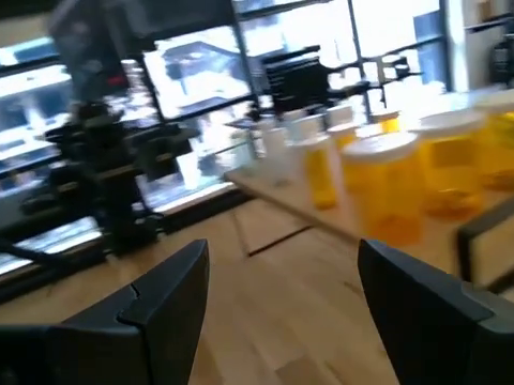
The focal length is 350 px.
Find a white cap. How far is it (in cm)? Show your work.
Pixel: (383, 148)
Endpoints: (343, 153), (417, 143)
Size in the image = sqrt((417 - 343)**2 + (153 - 143)**2) = 75 px
Real size ~ 4.3 cm
Distance from the camera = focal length * real size / size in the image = 350 * 4.3 / 75 = 20.1 cm
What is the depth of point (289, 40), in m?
3.681
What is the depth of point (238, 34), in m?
3.523
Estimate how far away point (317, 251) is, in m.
0.521
